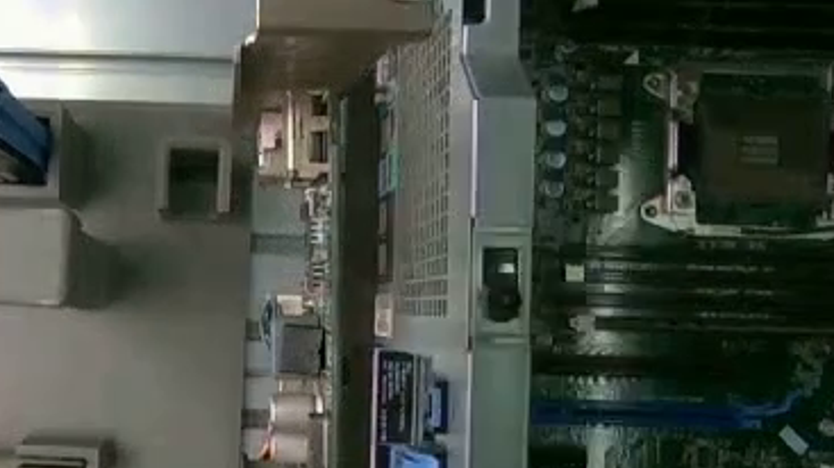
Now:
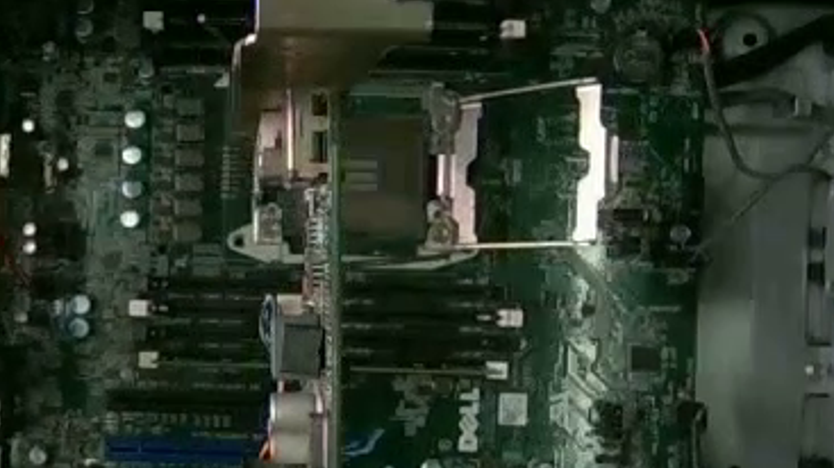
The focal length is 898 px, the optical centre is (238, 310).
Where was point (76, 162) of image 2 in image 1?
hidden
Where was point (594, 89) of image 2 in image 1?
out of view
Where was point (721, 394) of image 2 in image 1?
out of view
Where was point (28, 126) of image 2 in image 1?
hidden
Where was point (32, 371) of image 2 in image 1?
hidden
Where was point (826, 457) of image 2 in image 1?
out of view
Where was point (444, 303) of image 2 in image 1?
out of view
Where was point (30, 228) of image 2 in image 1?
hidden
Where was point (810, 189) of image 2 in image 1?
out of view
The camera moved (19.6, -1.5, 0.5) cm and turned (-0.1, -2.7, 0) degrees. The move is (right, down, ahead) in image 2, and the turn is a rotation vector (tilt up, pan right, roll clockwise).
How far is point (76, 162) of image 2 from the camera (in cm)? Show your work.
Same point in image 1: hidden, so can't triangulate
Depth ≈ 37.4 cm
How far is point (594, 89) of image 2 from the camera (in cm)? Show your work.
Same point in image 1: out of view, so can't triangulate
Depth ≈ 31.8 cm
